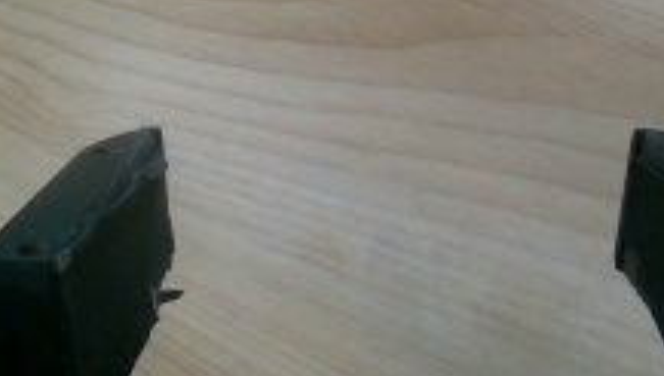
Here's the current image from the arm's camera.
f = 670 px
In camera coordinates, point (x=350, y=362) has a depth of 14.9cm.
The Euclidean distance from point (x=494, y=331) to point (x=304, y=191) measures 5.5cm.
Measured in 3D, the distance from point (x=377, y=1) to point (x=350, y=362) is 9.8cm.
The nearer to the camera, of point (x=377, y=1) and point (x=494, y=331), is point (x=494, y=331).
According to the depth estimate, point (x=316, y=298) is 15.6cm from the camera.
